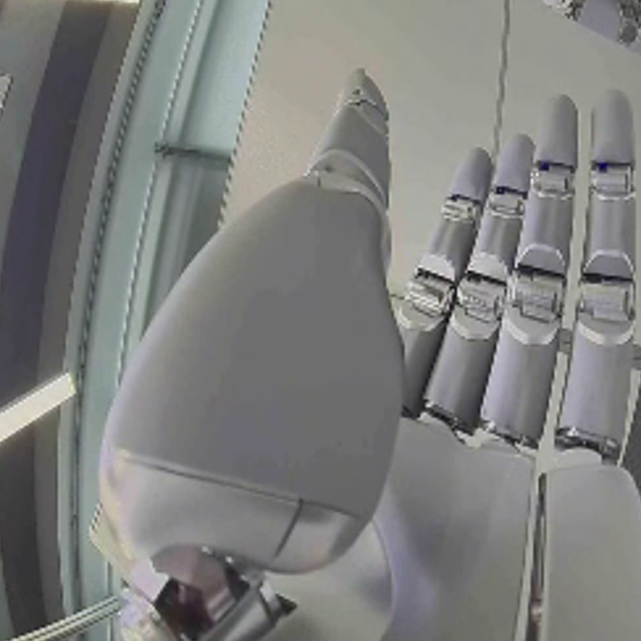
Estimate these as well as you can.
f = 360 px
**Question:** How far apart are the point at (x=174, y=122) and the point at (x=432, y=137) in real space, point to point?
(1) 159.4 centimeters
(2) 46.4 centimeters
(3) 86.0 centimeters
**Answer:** 1

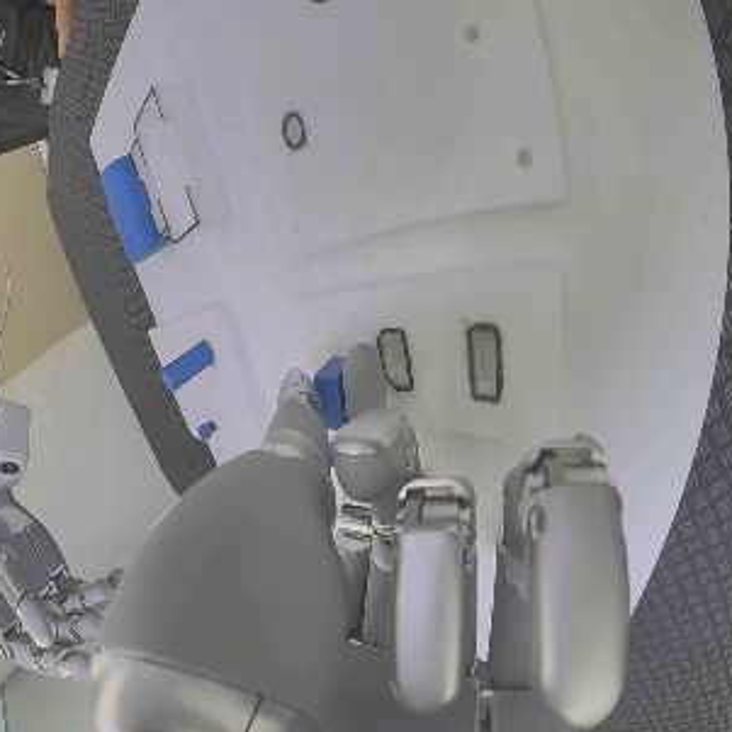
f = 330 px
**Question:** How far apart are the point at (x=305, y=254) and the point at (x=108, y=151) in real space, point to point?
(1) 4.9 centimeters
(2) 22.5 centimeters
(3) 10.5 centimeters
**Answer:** 2

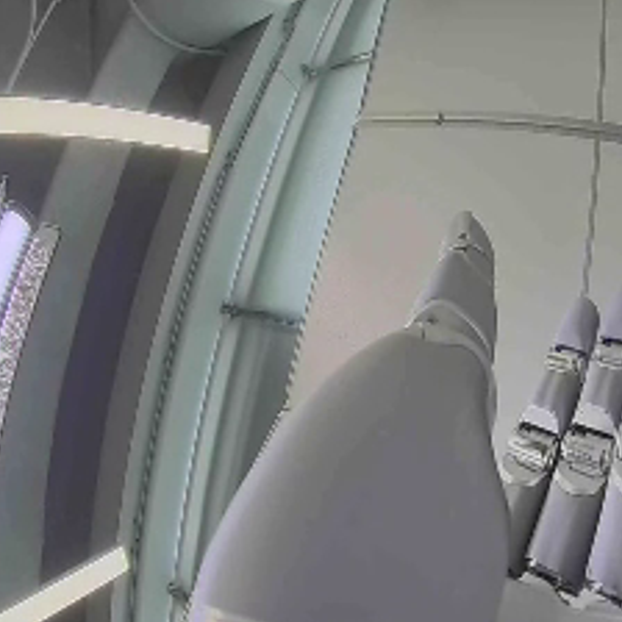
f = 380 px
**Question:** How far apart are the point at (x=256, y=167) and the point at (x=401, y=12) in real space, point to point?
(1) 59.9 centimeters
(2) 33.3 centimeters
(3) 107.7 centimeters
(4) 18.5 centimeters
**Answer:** 3

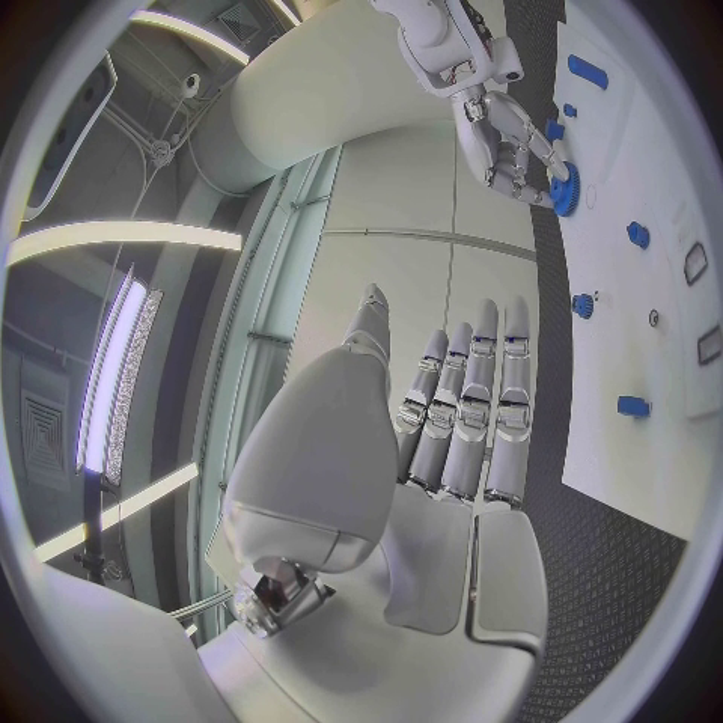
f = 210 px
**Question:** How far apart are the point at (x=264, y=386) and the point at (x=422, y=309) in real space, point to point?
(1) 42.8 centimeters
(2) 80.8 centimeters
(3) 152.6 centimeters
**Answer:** 3

